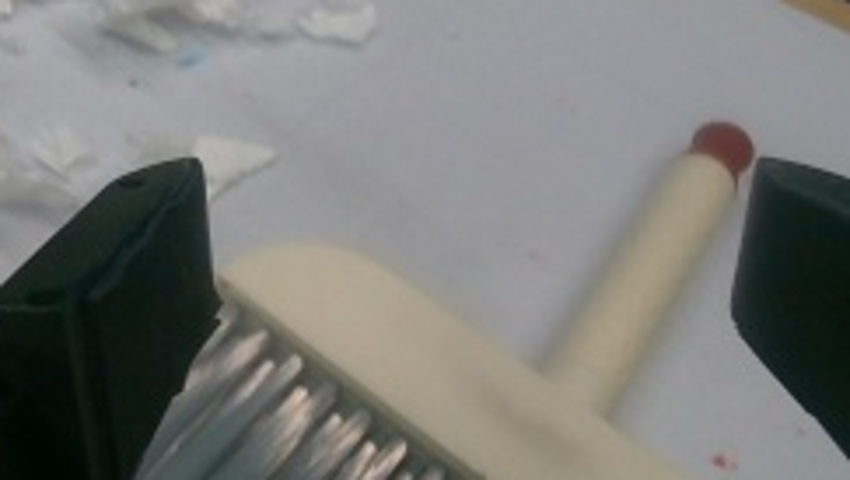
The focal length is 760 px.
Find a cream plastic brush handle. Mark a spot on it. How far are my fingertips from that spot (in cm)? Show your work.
Where the fingertips would meet: pixel (475, 226), depth ≈ 11.2 cm
Cream plastic brush handle: pixel (592, 362), depth ≈ 20.6 cm
Forward = object depth − fingertip depth = 20.6 − 11.2 = 9.4 cm
Right of the fingertips ≈ 3.9 cm
Down from the fingertips ≈ 4.2 cm
Straight-line distance = √(forward² + right² + down²) = √(9.4² + 3.9² + 4.2²) = 11.0 cm
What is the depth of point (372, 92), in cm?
26.8
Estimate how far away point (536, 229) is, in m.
0.24
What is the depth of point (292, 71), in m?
0.27
